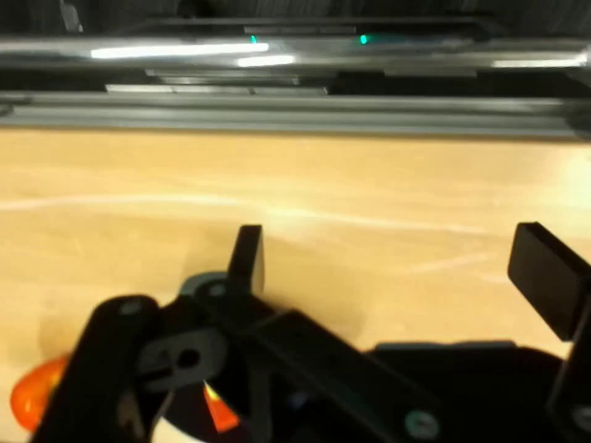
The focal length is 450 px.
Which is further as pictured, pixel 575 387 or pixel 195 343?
pixel 195 343

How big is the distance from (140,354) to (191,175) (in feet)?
0.92

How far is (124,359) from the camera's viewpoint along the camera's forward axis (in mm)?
89

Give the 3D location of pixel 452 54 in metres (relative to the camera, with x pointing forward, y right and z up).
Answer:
(0.303, 0.107, 0.114)

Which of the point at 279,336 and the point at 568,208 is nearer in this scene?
the point at 279,336

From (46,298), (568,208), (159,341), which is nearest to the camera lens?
(159,341)

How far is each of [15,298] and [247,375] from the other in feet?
1.56

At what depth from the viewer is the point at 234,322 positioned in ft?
0.33

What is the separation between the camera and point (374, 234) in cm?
35.5

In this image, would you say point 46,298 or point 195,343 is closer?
point 195,343

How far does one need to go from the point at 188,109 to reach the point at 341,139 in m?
0.13

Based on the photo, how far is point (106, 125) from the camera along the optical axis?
0.36 meters

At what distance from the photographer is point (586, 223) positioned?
313mm

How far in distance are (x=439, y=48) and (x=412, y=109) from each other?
0.04m

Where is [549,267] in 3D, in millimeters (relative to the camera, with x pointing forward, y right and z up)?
(133, 77, -14)

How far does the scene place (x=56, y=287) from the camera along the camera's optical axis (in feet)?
1.51

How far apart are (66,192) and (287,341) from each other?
367 mm

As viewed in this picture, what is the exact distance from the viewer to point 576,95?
0.30 m

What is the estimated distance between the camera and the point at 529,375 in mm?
84

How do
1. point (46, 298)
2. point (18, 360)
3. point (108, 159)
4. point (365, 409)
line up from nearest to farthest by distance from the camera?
point (365, 409) → point (108, 159) → point (46, 298) → point (18, 360)

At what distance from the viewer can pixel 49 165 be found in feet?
1.26

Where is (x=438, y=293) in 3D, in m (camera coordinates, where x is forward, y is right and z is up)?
(0.373, 0.119, -0.060)
